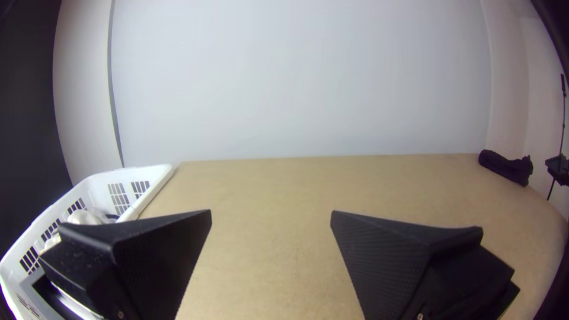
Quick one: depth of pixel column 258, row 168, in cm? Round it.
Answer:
51 cm.
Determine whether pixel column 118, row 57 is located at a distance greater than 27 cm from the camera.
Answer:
Yes.
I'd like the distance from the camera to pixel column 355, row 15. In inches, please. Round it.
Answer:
The depth is 20 in.
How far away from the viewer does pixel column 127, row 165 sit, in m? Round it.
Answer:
0.72 m.
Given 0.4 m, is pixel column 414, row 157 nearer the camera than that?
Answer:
No.
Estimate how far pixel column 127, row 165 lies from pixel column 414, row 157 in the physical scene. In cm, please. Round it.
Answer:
The distance is about 108 cm.
